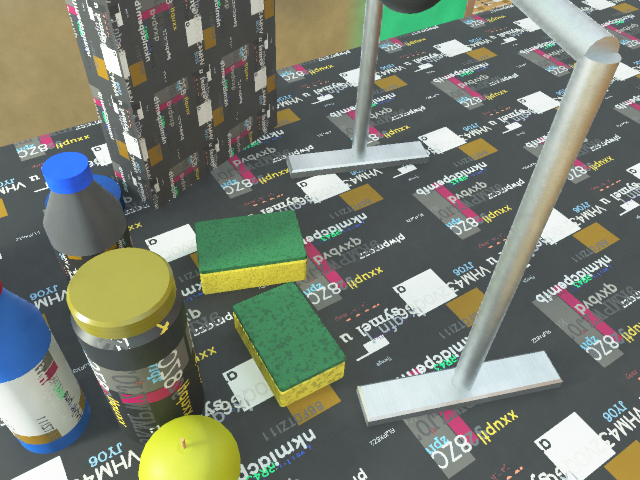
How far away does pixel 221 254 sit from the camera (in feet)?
1.601

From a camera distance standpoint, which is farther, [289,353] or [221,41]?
[221,41]

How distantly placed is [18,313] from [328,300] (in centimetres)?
25.5

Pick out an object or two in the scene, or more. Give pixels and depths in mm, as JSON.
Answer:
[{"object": "sponge", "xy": [288, 343], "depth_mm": 432}]

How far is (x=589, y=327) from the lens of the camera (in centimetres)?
49.1

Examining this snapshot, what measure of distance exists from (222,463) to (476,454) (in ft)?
0.608

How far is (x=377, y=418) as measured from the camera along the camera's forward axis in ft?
1.352

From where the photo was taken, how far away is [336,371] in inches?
17.02

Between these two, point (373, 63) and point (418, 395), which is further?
point (373, 63)

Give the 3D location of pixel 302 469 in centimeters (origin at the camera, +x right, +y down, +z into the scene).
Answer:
(-1.2, 16.2, 39.5)

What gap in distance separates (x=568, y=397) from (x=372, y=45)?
352mm

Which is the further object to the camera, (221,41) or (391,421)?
(221,41)

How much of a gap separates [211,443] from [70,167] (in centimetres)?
20.5

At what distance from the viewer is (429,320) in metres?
0.489

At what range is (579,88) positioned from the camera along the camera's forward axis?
245 mm

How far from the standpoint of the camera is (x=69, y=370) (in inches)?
15.00

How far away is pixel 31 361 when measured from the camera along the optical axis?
33.2 cm

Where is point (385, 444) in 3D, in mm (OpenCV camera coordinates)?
(48, 150, 410)
